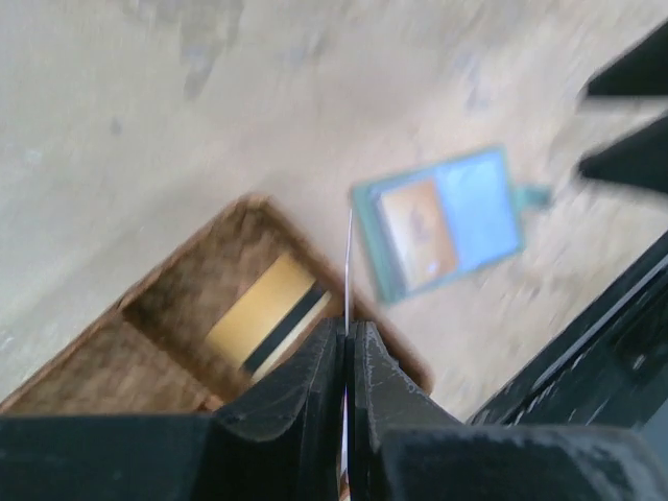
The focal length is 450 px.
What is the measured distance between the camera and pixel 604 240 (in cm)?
46.4

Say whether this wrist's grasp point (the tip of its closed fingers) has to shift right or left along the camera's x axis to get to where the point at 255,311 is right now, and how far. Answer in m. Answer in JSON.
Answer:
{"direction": "left", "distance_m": 0.066}

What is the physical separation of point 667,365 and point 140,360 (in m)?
0.545

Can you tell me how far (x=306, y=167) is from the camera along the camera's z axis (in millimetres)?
366

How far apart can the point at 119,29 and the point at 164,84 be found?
0.147ft

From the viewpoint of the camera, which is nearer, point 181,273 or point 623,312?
point 181,273

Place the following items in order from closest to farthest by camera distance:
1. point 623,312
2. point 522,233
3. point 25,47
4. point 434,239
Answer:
point 25,47, point 434,239, point 522,233, point 623,312

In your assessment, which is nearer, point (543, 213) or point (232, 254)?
point (232, 254)

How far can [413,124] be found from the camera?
0.393 m

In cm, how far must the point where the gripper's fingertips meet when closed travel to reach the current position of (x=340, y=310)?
23.1

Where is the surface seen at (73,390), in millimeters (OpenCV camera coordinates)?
(-179, 97, 323)

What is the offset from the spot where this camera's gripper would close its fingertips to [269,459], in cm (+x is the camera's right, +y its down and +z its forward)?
(-1.1, -0.5, -10.4)

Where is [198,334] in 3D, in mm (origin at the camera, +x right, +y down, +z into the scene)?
(-100, 63, 344)

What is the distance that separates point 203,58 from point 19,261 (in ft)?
0.617

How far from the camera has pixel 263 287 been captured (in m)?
0.358

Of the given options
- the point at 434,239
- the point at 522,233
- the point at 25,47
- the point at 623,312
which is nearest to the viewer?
the point at 25,47

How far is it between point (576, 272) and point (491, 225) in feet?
0.407

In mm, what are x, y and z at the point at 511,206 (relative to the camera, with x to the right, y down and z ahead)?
(172, -43, 423)

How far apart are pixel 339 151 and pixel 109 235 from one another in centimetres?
18.3

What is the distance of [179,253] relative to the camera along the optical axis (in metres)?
0.340

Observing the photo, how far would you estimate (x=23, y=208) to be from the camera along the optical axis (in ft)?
1.023

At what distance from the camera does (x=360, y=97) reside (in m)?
0.378

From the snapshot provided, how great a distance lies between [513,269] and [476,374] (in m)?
0.107

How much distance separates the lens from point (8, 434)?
3.4cm

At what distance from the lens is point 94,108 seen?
0.322 m

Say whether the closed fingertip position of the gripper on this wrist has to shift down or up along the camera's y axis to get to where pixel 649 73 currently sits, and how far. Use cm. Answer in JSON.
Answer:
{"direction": "up", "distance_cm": 12.4}
